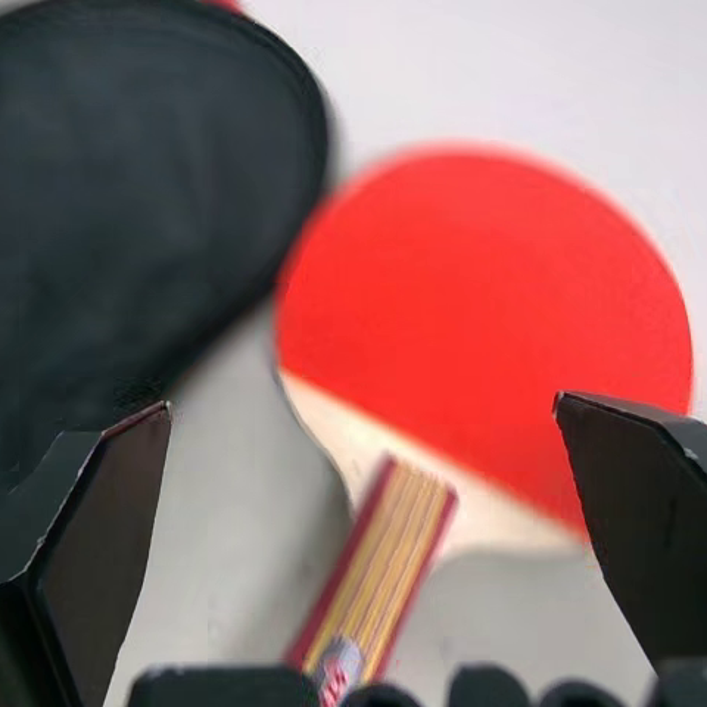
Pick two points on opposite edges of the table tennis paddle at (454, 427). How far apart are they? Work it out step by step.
Actual size ≈ 13.6 cm
Opposite edges: (315, 215), (534, 550)
Size in the image = sqrt((534 - 315)^2 + (550 - 215)^2) = 400 px
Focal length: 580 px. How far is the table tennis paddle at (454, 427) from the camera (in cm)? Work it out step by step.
Depth = focal length * actual size / size in the image = 580 * 13.6 / 400 = 19.7 cm
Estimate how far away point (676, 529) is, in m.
0.072
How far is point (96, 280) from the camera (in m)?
0.208
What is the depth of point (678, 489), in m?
0.072
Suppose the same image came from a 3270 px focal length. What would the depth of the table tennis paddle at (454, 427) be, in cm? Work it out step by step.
Depth = focal length * actual size / size in the image = 3270 * 13.6 / 400 = 111.2 cm
